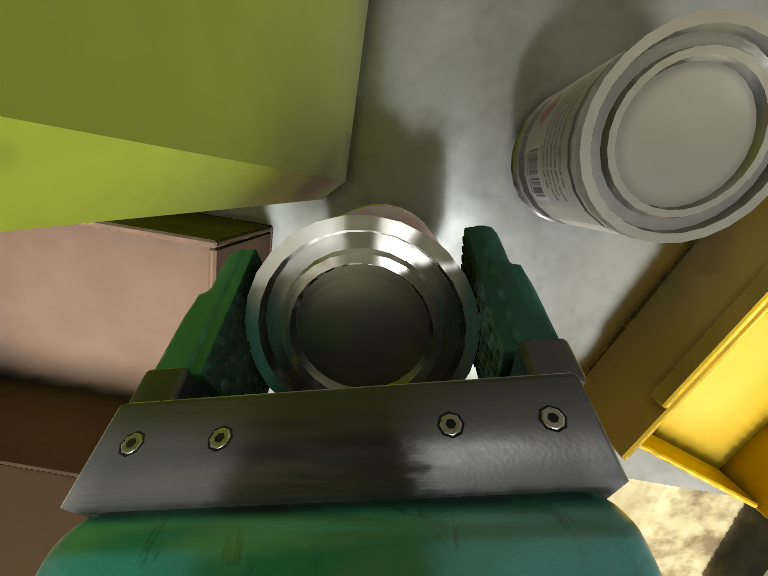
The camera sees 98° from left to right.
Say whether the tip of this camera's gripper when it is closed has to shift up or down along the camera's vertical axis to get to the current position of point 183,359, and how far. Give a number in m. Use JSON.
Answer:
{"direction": "down", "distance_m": 0.023}

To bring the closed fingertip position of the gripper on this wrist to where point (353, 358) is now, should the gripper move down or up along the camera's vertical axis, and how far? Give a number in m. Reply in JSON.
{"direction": "down", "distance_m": 0.028}

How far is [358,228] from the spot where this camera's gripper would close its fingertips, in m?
0.04

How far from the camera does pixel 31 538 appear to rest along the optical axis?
0.19m

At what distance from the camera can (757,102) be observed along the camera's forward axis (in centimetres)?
13.3

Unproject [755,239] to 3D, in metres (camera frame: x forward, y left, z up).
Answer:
(0.193, -0.215, 0.028)

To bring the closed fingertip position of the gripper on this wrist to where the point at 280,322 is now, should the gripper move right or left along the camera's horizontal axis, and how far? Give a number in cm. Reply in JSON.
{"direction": "left", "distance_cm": 2.6}

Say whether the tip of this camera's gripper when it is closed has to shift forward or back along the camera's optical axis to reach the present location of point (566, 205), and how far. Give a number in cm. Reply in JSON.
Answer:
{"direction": "forward", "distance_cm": 4.0}

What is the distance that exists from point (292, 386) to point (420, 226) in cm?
7.6

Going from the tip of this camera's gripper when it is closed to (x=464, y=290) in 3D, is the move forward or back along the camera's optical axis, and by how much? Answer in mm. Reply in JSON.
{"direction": "back", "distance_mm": 31}

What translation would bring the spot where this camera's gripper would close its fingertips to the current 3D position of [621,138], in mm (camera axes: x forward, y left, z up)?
(8, -106, 58)

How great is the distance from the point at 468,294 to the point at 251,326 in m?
0.07

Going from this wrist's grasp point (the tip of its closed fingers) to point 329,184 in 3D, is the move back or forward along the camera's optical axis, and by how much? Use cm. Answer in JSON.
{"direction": "forward", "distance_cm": 5.6}

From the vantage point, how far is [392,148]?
22.4cm

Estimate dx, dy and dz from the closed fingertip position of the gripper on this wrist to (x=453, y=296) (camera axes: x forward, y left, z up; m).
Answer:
(-0.026, -0.029, -0.007)

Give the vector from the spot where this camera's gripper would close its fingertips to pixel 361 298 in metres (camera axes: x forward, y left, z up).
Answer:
(-0.024, 0.000, -0.008)

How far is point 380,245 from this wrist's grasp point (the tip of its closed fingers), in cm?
3.1

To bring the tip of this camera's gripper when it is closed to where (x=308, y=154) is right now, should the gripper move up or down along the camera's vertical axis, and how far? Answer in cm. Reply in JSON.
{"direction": "up", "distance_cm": 4.6}

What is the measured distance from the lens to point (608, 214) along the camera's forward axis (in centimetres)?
14.4

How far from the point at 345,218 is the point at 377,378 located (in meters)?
0.06
